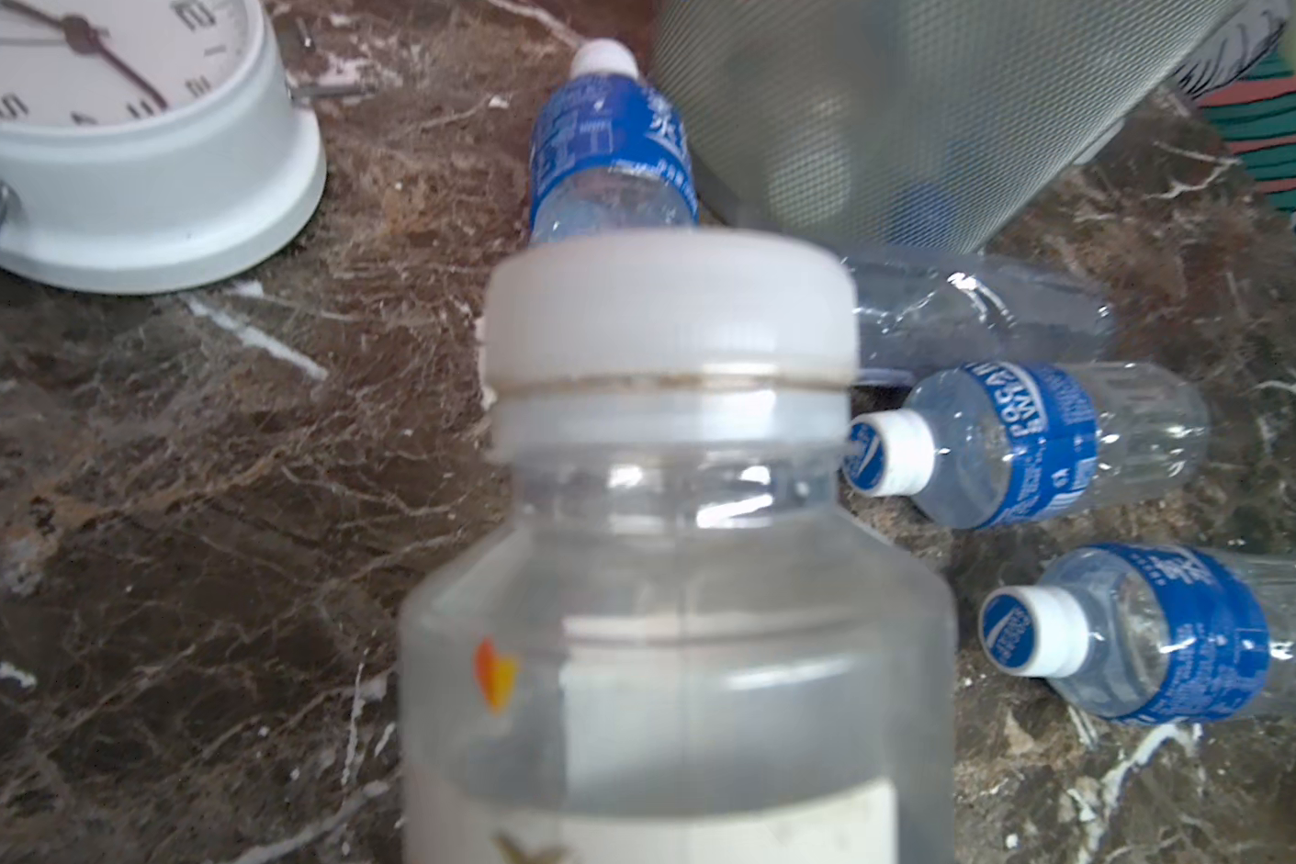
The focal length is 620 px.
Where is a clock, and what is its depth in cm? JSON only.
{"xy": [71, 76], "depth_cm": 18.2}
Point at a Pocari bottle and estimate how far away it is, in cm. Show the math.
Location: (1160, 632)
Edge pixels: (1179, 719), (1186, 547)
Size in the image = √((1186 − 1179)² + (719 − 547)²) = 172 px
Actual size ≈ 5.9 cm
Distance from the camera = focal length × actual size / size in the image = 620 × 5.9 / 172 = 21.3 cm
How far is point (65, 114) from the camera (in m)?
0.18
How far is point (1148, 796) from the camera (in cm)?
25.5
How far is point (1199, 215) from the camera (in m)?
0.48
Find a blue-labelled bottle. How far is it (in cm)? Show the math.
Location: (609, 138)
Edge pixels: (532, 146), (683, 128)
Size in the image = √((683 − 532)² + (146 − 128)²) = 152 px
Actual size ≈ 5.6 cm
Distance from the camera = focal length × actual size / size in the image = 620 × 5.6 / 152 = 22.8 cm
